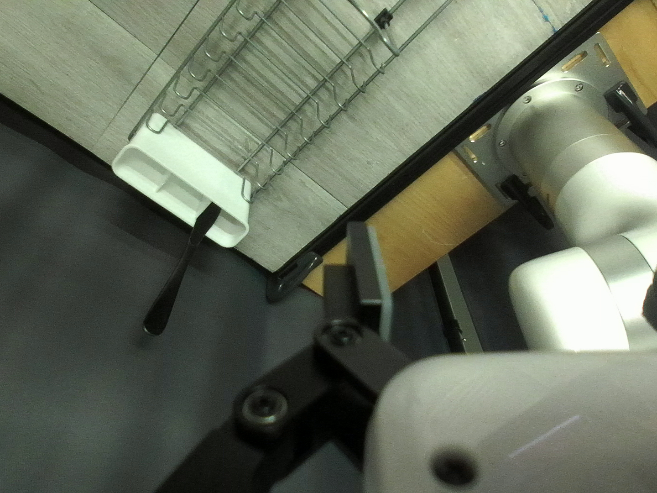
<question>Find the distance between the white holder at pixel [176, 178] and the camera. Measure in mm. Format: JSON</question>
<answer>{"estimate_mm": 519}</answer>
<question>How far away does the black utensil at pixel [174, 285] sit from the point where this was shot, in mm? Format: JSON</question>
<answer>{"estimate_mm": 483}</answer>
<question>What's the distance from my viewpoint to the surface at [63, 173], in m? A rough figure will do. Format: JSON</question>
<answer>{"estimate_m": 0.62}</answer>
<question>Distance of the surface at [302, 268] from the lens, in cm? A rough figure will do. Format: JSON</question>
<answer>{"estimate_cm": 69}</answer>
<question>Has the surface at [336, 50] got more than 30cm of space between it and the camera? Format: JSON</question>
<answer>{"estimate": true}</answer>
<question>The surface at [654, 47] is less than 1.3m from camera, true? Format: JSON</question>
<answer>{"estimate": true}</answer>
